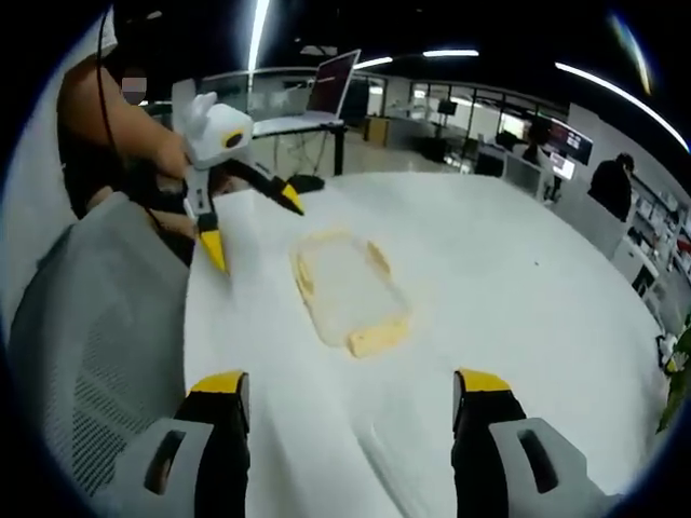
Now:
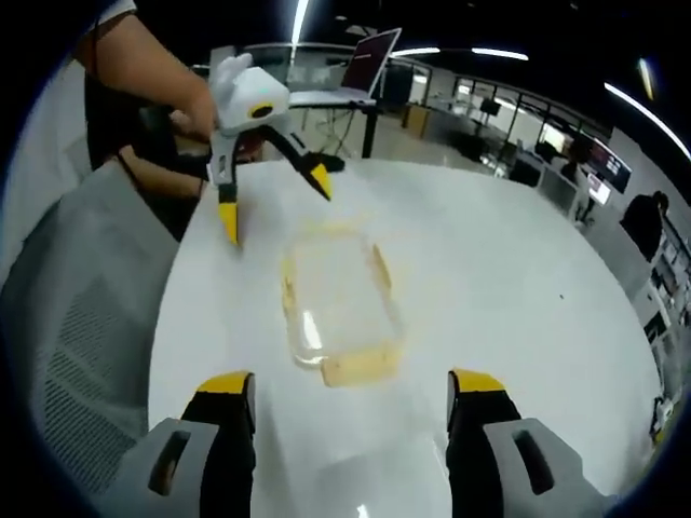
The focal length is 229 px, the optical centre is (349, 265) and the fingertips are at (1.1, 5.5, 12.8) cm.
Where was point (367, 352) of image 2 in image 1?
[381, 324]
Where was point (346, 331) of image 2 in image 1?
[359, 312]
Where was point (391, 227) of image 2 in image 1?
[377, 228]
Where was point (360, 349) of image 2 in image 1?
[375, 323]
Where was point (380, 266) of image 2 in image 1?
[377, 257]
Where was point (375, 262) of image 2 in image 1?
[372, 255]
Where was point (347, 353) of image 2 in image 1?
[366, 327]
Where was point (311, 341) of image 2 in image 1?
[333, 324]
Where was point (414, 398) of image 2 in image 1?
[428, 359]
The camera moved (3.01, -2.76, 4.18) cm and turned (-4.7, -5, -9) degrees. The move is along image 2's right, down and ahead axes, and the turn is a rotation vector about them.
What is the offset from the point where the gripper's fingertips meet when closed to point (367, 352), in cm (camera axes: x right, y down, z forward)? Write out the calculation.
In image 1: (381, 324)
Lens distortion: small
With the camera's turn undone = (381, 324) rotated by (4.7, 5, 9) degrees = (393, 311)
Parallax in y = 311 - 352 = -41 px
Pixels from centre = 311 - 265 = 46 px
Depth = (focal length * move down - pixels from centre * move ahead) / parallax = (229 * (-2.76) - 46 * 4.18) / (-41) = (-632.04 - 192.28) / (-41) = -824.32 / (-41) = 20.1 cm
Right of the camera ~ 1.6 cm
Down from the camera ~ 8.0 cm
Offset = (right, down, depth) - fingertips = (1.6, 8.0, 20.1) - (1.1, 5.5, 12.8) = (0.5, 2.5, 7.3) cm
If I closed now, would that point be between the fingertips? no
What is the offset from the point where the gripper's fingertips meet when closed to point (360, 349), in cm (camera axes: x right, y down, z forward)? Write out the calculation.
In image 1: (375, 323)
Lens distortion: small
With the camera's turn undone = (375, 323) rotated by (4.7, 5, 9) degrees = (387, 309)
Parallax in y = 309 - 349 = -40 px
Pixels from centre = 309 - 265 = 44 px
Depth = (focal length * move down - pixels from centre * move ahead) / parallax = (229 * (-2.76) - 44 * 4.18) / (-40) = (-632.04 - 183.92) / (-40) = -815.96 / (-40) = 20.4 cm
Right of the camera ~ 1.0 cm
Down from the camera ~ 7.8 cm
Offset = (right, down, depth) - fingertips = (1.0, 7.8, 20.4) - (1.1, 5.5, 12.8) = (-0.1, 2.3, 7.6) cm
If I closed now, would that point be between the fingertips? no
